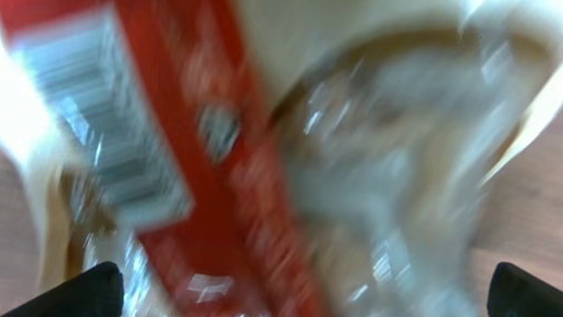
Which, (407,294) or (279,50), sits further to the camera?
(407,294)

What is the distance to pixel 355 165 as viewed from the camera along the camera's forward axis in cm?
9.3

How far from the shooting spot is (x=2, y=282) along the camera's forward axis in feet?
0.371

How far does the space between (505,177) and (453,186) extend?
0.015 m

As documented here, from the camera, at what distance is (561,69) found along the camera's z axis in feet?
0.271

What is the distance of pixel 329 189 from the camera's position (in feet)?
0.315

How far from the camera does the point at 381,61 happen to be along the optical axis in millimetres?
84

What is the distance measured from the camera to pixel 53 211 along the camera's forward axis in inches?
4.01

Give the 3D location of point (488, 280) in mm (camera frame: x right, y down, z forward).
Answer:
(65, 39, 108)

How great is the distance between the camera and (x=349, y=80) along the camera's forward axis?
0.281ft

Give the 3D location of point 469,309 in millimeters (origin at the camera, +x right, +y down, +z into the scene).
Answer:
(62, 50, 112)

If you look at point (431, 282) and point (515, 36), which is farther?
point (431, 282)

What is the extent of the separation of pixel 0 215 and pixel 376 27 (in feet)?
0.374

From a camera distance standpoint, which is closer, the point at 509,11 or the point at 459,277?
the point at 509,11

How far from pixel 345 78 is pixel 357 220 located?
4.0cm

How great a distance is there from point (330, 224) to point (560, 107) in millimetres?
67

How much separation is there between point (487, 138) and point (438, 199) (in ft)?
0.068

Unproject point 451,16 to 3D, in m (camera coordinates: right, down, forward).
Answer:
(0.039, -0.033, 0.079)

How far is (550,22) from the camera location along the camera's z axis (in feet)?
0.257

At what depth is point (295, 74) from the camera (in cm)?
8.6

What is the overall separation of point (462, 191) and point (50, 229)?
0.117 m
